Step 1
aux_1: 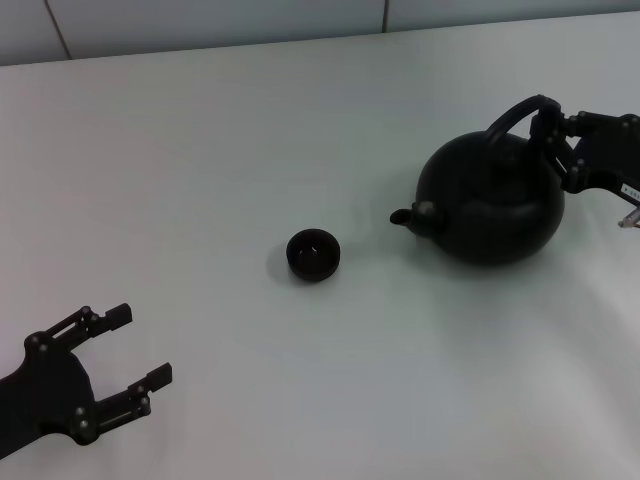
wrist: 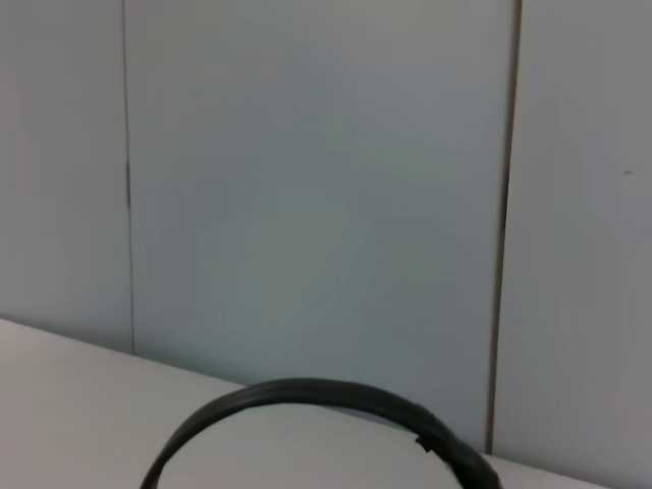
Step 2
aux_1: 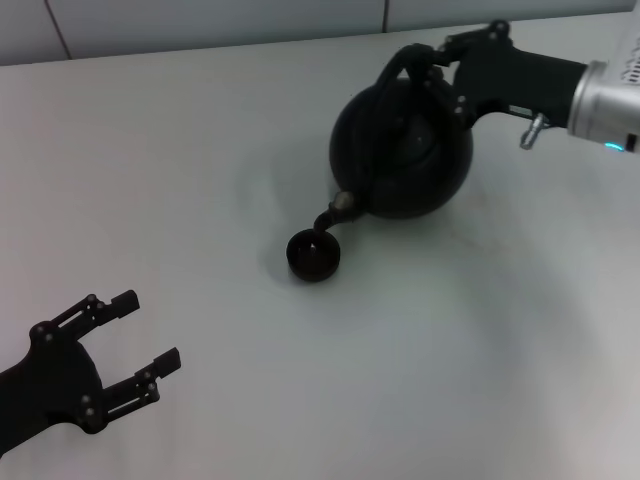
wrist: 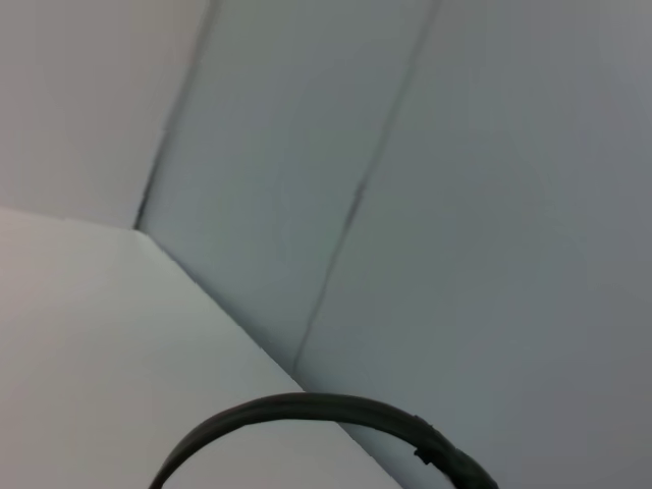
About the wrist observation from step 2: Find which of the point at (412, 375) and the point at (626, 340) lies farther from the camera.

point at (412, 375)

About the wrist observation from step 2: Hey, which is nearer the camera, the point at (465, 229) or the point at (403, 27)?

point at (465, 229)

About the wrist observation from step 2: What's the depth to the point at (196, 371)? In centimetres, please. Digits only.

54.8

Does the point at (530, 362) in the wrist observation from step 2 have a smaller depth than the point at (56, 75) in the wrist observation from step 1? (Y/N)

Y

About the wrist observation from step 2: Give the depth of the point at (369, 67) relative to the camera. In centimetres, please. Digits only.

59.2

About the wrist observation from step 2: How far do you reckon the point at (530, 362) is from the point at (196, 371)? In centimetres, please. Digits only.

28.5

